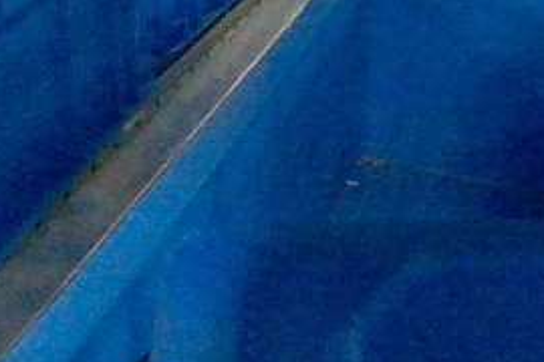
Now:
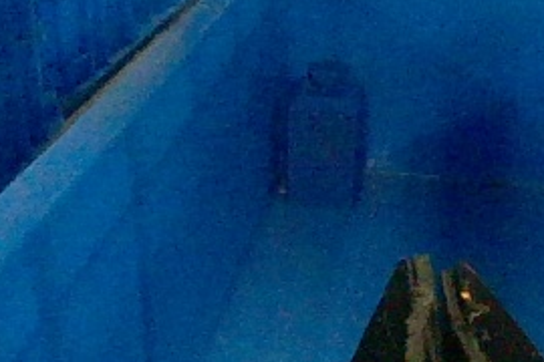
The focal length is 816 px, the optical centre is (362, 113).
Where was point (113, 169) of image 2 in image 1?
[200, 209]
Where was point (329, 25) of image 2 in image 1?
[410, 32]
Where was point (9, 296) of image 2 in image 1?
[109, 334]
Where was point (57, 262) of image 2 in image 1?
[148, 297]
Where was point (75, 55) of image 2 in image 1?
[172, 19]
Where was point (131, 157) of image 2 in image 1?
[216, 194]
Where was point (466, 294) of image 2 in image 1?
on the gripper
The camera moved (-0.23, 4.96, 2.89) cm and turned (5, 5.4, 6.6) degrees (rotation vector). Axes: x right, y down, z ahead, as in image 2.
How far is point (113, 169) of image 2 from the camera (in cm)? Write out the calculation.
Same point in image 1: (200, 209)
Lens distortion: small
With the camera's turn undone = (200, 209) rotated by (-5, -5.4, -6.6) degrees = (132, 308)
Parallax in y = 308 - 169 = 139 px
Pixels from centre = 308 - 113 = 195 px
Depth = (focal length * move down - pixels from centre * move ahead) / parallax = (816 * 4.96 - 195 * 2.89) / 139 = (4047.36 - 563.55) / 139 = 3483.81 / 139 = 25.1 cm
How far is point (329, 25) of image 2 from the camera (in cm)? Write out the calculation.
Same point in image 1: (410, 32)
Lens distortion: small
With the camera's turn undone = (410, 32) rotated by (-5, -5.4, -6.6) degrees = (328, 103)
Parallax in y = 103 - 25 = 78 px
Pixels from centre = 103 - 113 = -10 px
Depth = (focal length * move down - pixels from centre * move ahead) / parallax = (816 * 4.96 - (-10) * 2.89) / 78 = (4047.36 - (-28.9)) / 78 = 4076.26 / 78 = 52.3 cm
